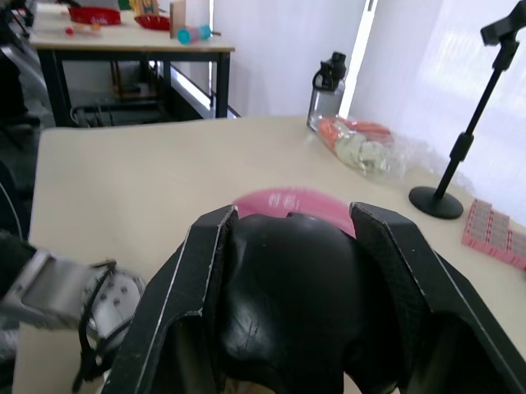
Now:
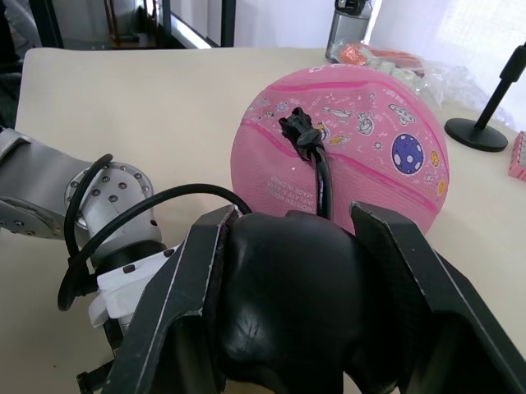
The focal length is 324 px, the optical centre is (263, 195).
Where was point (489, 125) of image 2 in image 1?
[448, 192]
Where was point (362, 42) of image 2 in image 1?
[337, 116]
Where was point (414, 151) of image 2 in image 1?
hidden
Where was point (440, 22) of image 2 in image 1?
[406, 95]
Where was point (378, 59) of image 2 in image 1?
[351, 133]
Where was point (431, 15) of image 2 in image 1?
[398, 89]
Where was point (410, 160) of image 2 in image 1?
hidden
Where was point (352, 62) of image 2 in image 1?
[328, 136]
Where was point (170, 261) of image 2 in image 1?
on the gripper
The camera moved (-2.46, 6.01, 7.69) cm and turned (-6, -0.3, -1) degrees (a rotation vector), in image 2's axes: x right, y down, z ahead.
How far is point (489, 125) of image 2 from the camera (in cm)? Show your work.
In image 1: (448, 192)
Lens distortion: small
Corrected for the turn = (448, 192) rotated by (6, 0.3, 1) degrees = (452, 161)
Parallax in x = 452 - 489 = -37 px
Pixels from centre = 452 - 263 = 189 px
Depth = (focal length * move right - pixels from centre * move ahead) / parallax = (324 * (-2.46) - 189 * 7.69) / (-37) = (-797.04 - 1453.41) / (-37) = -2250.45 / (-37) = 60.8 cm
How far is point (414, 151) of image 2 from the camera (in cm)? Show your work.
In image 1: hidden, so can't triangulate
Estimated depth ~ 21.4 cm
